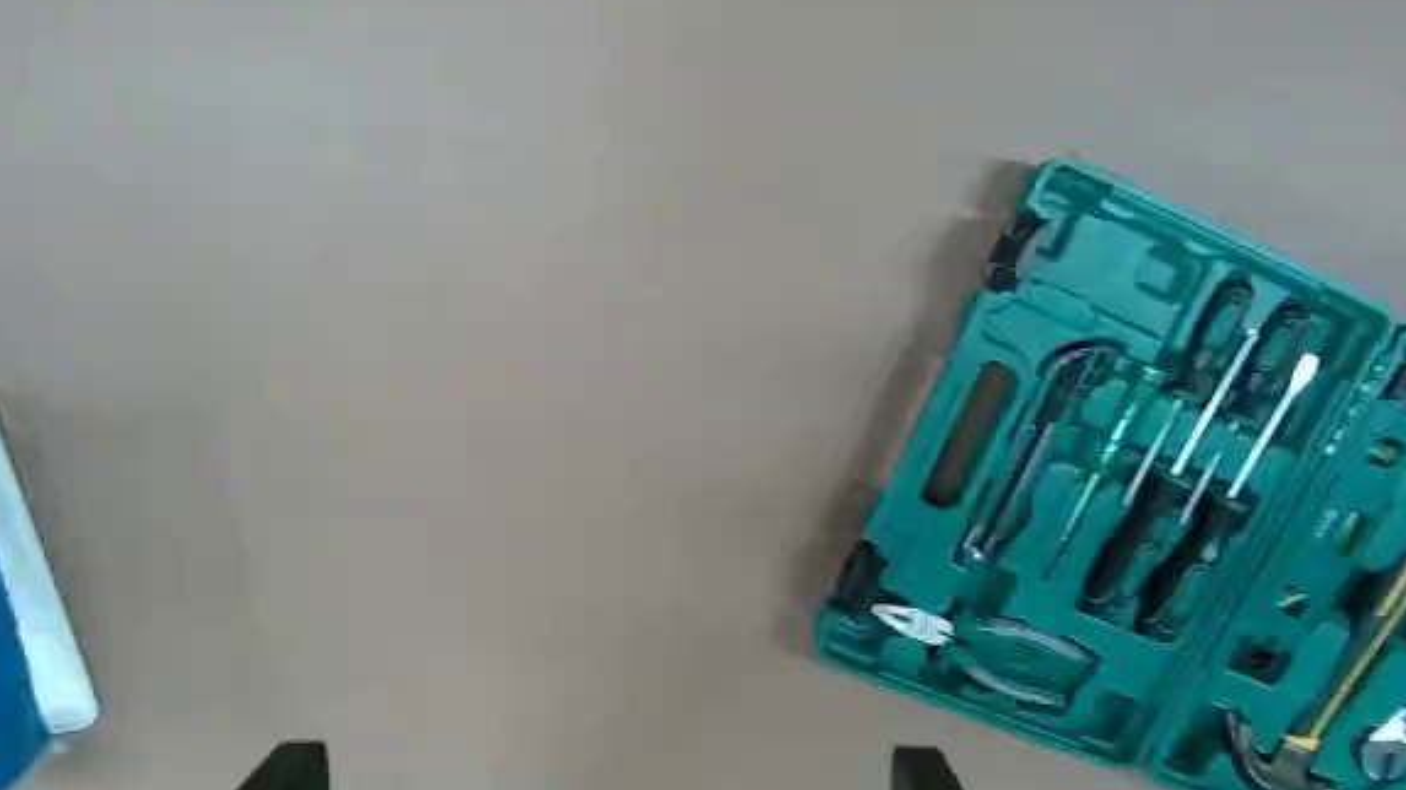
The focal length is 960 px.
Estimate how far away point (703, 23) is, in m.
0.573
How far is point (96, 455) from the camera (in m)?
0.626
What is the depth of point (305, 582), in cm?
65.2
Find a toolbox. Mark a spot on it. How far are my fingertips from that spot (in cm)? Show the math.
Where the fingertips would meet: pixel (616, 761), depth ≈ 15.6 cm
Toolbox: pixel (1149, 548), depth ≈ 63.5 cm
Ahead = object depth - fingertip depth = 63.5 - 15.6 = 47.9 cm
Right of the fingertips ≈ 33.2 cm
Down from the fingertips ≈ 1.3 cm
Distance = sqrt(ahead^2 + right^2 + down^2) = sqrt(47.9^2 + 33.2^2 + 1.3^2) = 58.3 cm
